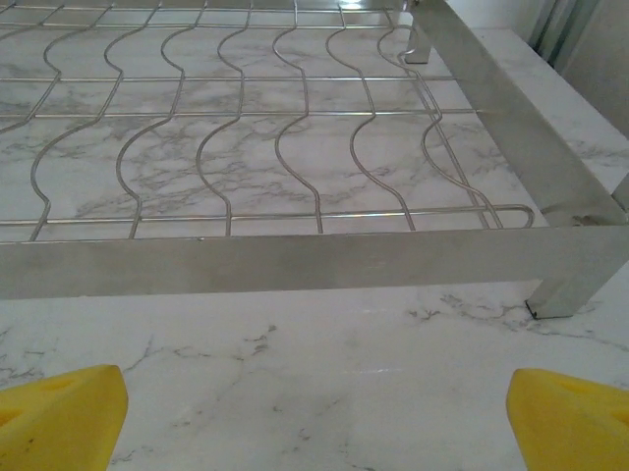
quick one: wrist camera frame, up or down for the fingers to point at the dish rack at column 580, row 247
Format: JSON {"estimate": "up"}
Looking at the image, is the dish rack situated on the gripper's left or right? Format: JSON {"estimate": "right"}
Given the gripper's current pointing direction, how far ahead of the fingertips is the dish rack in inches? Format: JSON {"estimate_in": 2.2}
